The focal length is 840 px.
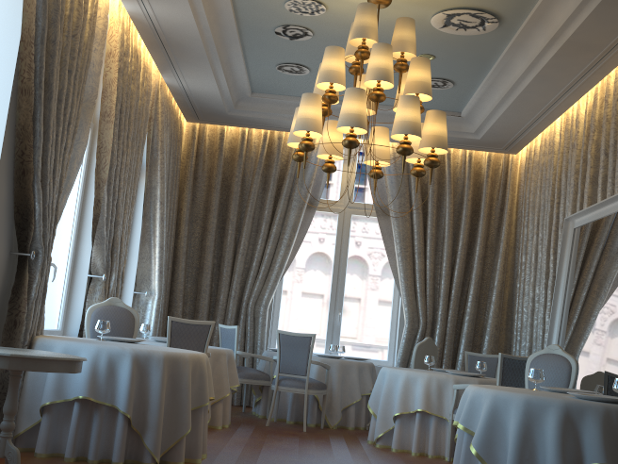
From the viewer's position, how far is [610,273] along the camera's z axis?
25.1ft

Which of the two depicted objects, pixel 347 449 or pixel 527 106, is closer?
pixel 347 449

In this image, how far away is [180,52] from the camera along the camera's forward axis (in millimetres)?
9320

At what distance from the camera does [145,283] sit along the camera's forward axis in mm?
11103

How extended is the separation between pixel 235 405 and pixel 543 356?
219 inches

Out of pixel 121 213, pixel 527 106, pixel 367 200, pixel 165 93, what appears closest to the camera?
pixel 121 213

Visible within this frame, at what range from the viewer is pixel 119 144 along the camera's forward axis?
871 centimetres

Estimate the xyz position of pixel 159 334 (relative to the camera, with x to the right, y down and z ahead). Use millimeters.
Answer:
(-2026, 1384, 11323)

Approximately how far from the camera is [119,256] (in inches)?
354

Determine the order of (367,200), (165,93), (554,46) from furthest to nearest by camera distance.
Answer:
1. (367,200)
2. (165,93)
3. (554,46)

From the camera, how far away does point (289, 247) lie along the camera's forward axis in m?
12.2

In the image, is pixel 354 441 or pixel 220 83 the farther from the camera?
pixel 220 83

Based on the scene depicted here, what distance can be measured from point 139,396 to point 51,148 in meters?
2.04

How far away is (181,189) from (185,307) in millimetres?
1762

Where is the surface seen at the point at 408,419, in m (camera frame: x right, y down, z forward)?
(1.03, 1.94, 8.83)

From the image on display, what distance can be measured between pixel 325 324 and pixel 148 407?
42.6 feet

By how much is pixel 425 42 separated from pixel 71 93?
13.2ft

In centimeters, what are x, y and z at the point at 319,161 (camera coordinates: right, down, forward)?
(16, -107, 1266)

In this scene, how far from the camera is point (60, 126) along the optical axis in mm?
6612

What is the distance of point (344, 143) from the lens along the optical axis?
22.6 feet

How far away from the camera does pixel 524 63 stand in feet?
29.6

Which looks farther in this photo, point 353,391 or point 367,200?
point 367,200

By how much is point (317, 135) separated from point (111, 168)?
2462 mm
